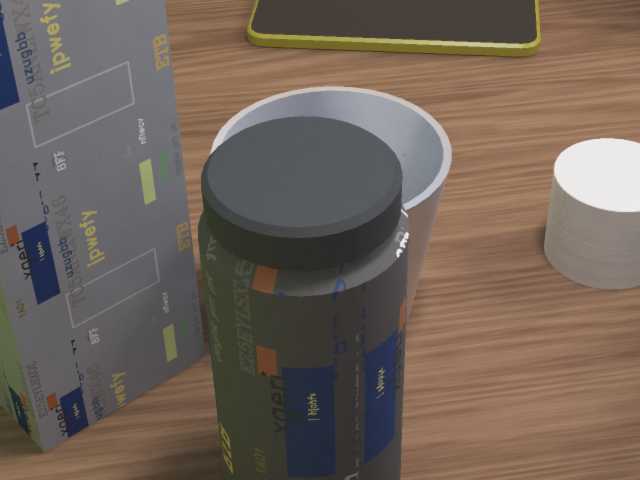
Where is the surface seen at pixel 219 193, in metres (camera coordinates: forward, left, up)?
(0.318, 0.027, 0.012)

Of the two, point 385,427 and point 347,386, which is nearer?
point 347,386

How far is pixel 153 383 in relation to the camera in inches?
17.55

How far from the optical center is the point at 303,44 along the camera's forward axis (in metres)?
0.635

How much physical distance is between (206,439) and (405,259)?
0.131 meters

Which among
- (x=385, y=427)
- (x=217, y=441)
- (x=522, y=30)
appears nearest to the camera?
(x=385, y=427)

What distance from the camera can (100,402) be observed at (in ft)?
1.413

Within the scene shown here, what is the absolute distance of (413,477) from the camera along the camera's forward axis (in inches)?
16.23

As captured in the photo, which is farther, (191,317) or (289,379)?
(191,317)

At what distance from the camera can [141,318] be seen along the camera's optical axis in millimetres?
424

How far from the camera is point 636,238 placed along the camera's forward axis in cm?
46.8

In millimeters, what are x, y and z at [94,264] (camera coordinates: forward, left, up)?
(396, 75, -8)

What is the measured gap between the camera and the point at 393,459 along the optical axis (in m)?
0.382

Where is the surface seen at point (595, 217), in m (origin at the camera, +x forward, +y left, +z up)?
(0.464, -0.108, 0.009)

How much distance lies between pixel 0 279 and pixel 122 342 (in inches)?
2.54

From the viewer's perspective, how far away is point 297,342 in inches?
12.84

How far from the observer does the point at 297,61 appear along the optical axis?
629 millimetres

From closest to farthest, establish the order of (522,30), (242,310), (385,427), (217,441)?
(242,310) → (385,427) → (217,441) → (522,30)

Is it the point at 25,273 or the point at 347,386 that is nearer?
the point at 347,386

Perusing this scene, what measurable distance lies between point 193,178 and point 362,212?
0.251 metres

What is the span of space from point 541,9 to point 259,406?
392 mm

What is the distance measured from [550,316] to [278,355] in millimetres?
177

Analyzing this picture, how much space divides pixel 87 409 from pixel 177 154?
10.1cm
